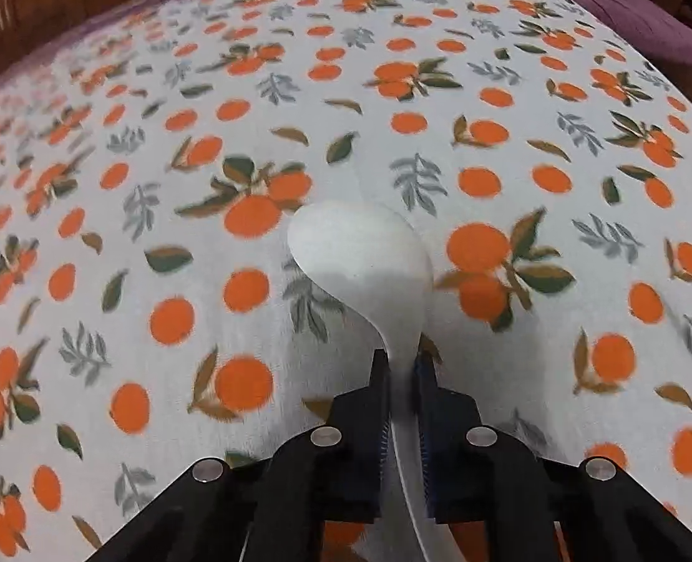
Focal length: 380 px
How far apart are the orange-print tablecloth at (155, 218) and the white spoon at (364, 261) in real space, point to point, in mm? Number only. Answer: 121
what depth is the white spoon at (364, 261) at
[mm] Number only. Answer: 112
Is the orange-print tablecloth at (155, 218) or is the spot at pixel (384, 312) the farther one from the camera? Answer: orange-print tablecloth at (155, 218)
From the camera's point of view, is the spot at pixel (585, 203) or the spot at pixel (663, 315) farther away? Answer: spot at pixel (585, 203)
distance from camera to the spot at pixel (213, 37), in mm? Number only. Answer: 267
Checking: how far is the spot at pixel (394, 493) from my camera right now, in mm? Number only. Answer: 111
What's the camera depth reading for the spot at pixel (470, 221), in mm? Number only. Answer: 157
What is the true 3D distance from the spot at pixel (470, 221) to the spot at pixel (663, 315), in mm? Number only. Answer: 101
